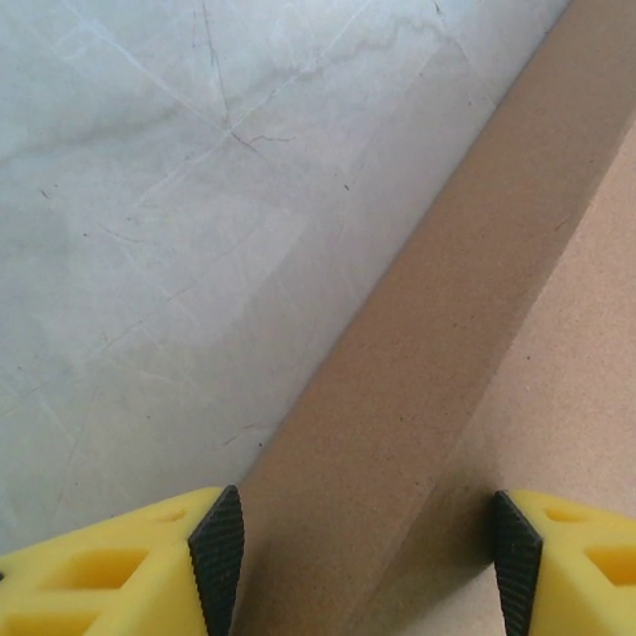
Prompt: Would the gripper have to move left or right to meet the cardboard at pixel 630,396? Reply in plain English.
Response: Going by the photo, right.

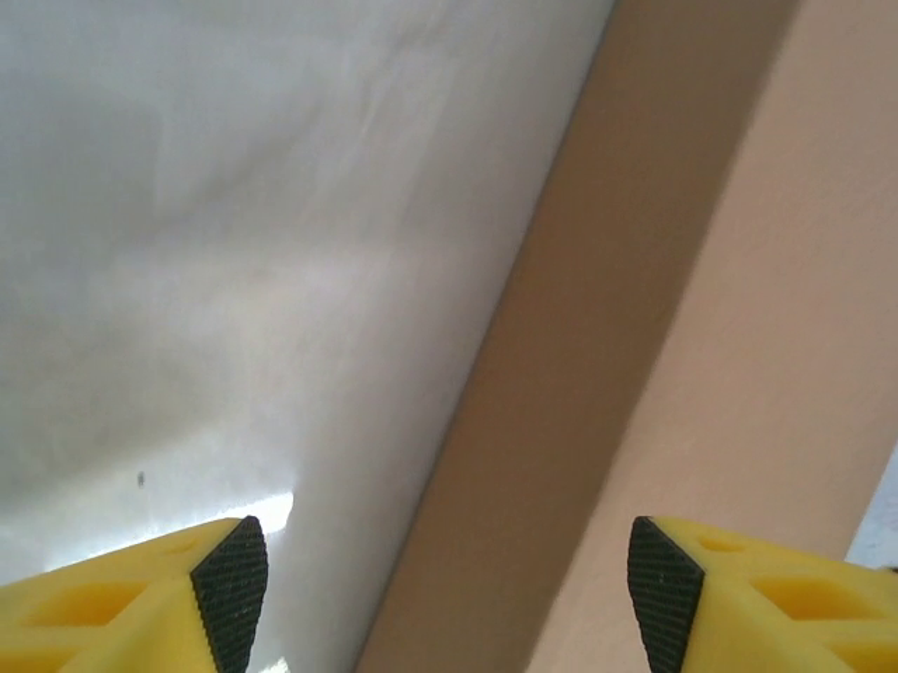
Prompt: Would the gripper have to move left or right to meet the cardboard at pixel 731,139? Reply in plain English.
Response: Going by the photo, right.

